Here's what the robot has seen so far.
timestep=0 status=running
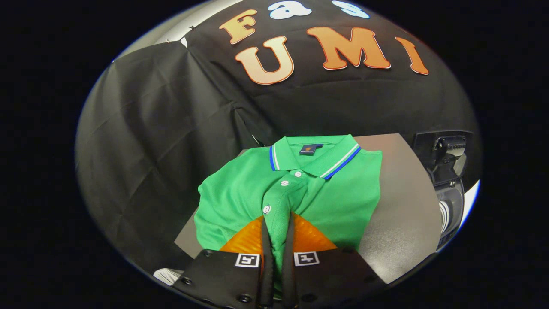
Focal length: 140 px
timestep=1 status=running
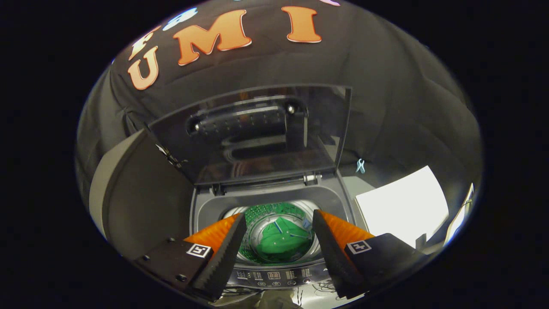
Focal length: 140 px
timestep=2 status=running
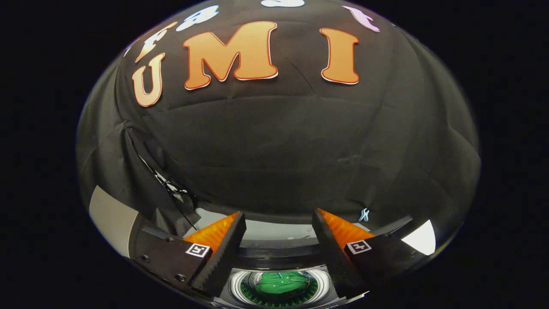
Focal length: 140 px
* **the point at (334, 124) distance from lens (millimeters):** 519
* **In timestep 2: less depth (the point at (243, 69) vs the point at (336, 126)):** point at (243, 69)
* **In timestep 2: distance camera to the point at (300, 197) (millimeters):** 806
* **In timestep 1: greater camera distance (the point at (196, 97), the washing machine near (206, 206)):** point at (196, 97)
